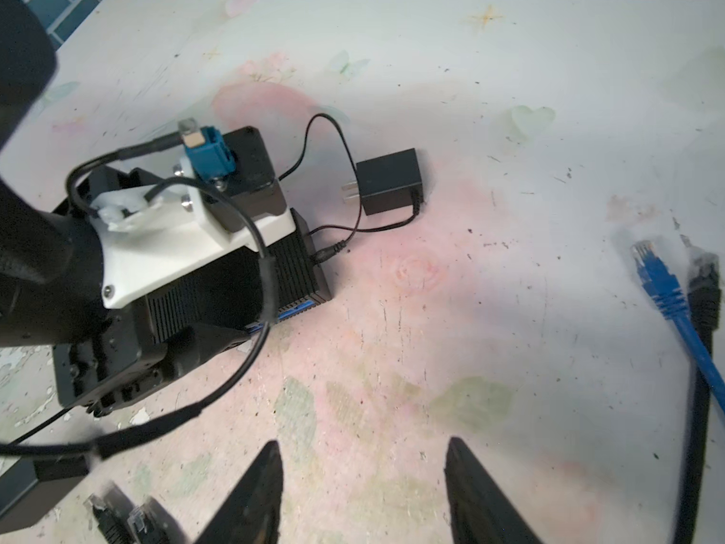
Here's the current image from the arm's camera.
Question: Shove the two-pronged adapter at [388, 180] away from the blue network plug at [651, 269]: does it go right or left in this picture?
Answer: Left.

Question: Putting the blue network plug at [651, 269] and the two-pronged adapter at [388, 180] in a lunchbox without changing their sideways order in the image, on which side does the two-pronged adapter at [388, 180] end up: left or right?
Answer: Left.

